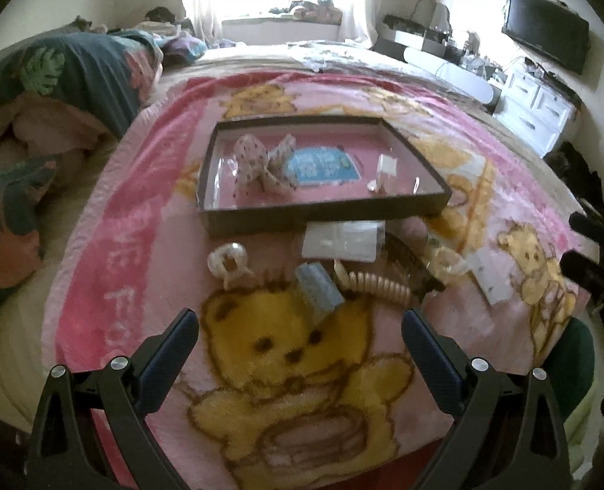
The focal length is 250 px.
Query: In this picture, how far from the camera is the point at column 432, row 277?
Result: about 18.5 centimetres
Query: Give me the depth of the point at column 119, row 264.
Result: about 22.6 centimetres
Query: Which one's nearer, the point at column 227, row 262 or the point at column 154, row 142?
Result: the point at column 227, row 262
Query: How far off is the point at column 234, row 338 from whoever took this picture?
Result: about 18.8 centimetres
